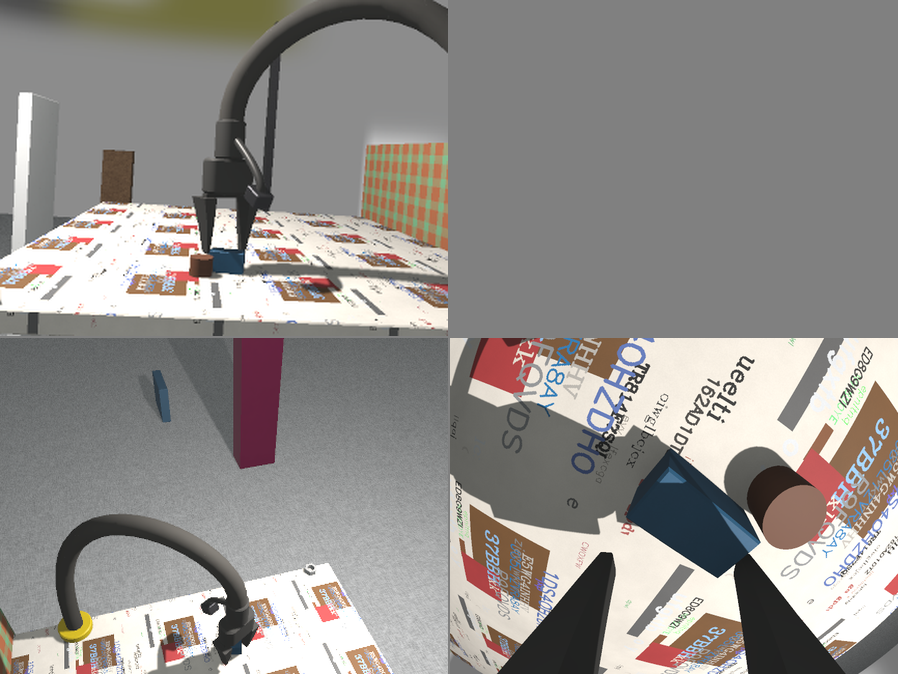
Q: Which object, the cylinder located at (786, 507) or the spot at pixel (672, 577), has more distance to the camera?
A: the spot at pixel (672, 577)
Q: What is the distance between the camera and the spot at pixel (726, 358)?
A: about 9.8 centimeters
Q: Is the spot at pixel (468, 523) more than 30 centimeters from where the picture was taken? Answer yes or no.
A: no
